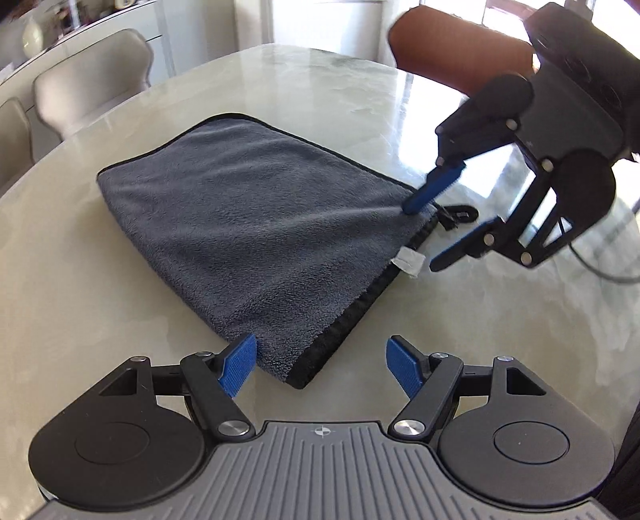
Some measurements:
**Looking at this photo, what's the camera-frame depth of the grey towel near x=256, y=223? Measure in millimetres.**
approx. 200 mm

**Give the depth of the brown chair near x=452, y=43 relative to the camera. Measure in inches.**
approx. 23.4 in

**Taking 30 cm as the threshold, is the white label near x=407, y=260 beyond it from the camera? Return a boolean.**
false

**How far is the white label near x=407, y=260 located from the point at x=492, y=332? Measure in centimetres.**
approx. 7.5 cm

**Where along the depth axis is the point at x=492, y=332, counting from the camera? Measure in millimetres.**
approx. 168 mm

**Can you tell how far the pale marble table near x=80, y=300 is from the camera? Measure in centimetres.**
approx. 16.8 cm

